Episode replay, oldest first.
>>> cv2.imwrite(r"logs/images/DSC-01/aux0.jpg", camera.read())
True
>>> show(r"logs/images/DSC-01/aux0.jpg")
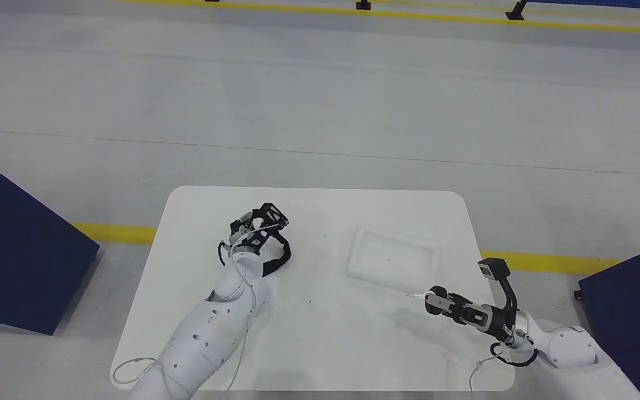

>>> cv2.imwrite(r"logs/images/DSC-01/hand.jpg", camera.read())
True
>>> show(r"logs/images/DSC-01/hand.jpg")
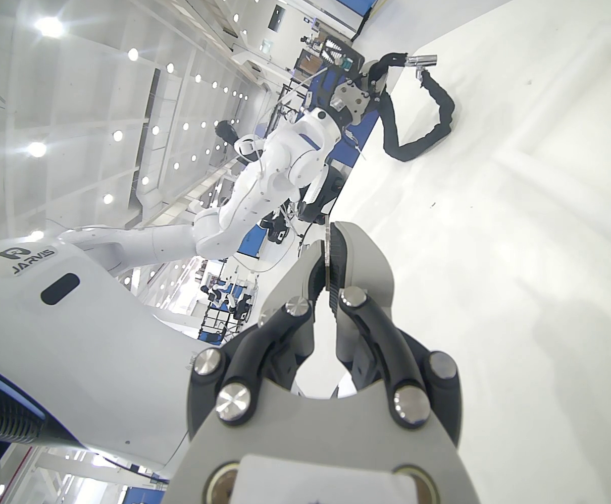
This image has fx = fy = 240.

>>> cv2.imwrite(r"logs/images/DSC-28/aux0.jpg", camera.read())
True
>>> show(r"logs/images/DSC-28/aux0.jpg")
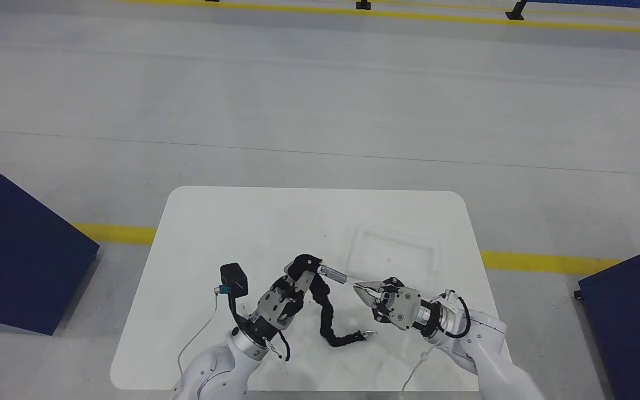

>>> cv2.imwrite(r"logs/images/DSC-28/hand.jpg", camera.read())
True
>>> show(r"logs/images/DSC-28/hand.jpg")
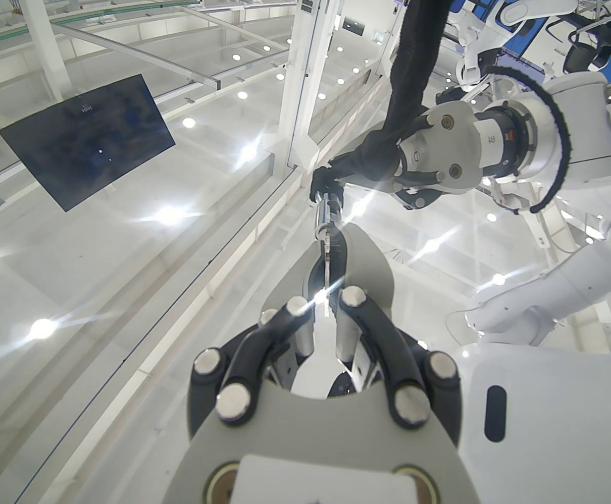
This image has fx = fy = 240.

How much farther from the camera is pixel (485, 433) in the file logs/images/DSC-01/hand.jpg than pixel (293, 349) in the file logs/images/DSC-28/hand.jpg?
4.9 inches.
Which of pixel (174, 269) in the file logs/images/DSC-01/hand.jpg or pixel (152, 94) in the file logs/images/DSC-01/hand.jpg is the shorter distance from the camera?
Pixel (152, 94) in the file logs/images/DSC-01/hand.jpg.
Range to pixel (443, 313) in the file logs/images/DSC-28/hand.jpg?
139.2 inches.
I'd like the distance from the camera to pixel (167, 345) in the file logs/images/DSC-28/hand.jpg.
94.4 inches.
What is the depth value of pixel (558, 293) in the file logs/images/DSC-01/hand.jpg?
7.6 inches.
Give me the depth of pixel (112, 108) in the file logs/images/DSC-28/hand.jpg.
93.2 inches.
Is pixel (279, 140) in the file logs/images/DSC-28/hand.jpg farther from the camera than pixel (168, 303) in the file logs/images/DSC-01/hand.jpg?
No.
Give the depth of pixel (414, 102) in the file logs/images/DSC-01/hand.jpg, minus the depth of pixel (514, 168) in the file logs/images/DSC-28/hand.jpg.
14.8 inches.
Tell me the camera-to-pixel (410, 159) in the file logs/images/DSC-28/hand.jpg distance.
6.7 inches.
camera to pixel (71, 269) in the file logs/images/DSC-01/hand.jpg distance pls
15.1 inches.
